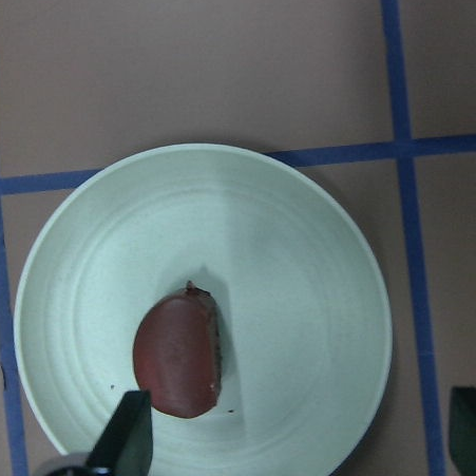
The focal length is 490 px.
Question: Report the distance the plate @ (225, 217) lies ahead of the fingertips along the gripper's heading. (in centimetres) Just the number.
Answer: 12.1

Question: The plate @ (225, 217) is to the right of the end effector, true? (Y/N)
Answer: N

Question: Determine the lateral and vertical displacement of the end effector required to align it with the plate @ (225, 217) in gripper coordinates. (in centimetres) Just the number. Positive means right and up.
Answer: (-3.2, 4.9)

